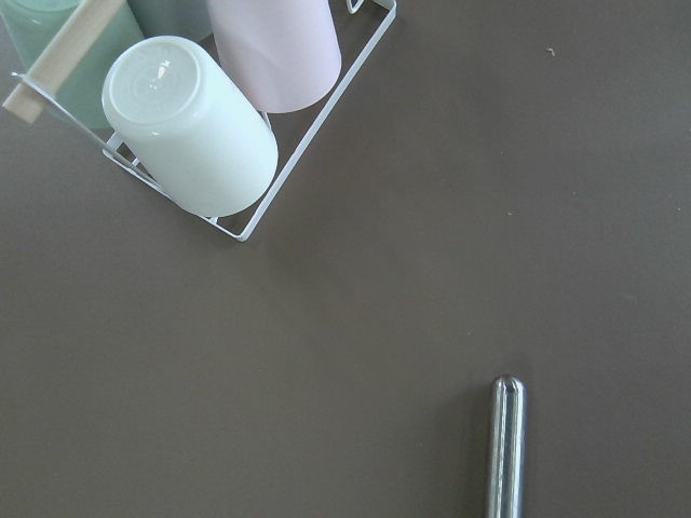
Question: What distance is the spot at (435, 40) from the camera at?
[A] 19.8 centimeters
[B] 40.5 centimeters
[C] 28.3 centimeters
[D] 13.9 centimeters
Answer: B

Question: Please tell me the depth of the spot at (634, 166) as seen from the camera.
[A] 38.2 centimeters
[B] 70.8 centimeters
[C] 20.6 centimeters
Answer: A

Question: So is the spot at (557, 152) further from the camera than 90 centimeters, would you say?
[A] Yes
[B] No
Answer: B

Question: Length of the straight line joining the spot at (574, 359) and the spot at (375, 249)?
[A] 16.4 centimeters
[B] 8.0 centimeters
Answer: A

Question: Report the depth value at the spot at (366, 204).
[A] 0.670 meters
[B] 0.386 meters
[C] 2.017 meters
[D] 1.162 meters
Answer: B

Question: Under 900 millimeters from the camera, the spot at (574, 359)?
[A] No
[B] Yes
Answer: B

